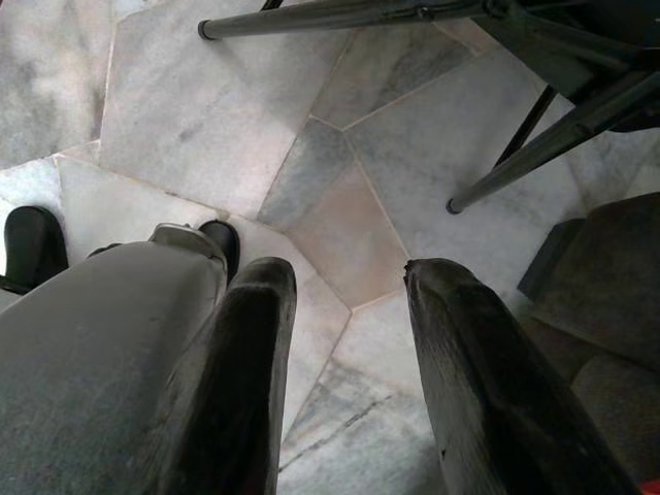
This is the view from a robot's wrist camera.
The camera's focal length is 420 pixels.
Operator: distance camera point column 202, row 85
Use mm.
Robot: about 601 millimetres
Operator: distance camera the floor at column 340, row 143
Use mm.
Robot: about 630 millimetres
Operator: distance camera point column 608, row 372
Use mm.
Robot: about 452 millimetres
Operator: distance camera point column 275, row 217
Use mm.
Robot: about 633 millimetres
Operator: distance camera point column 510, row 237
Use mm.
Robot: about 674 millimetres
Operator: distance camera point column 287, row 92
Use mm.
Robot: about 617 millimetres
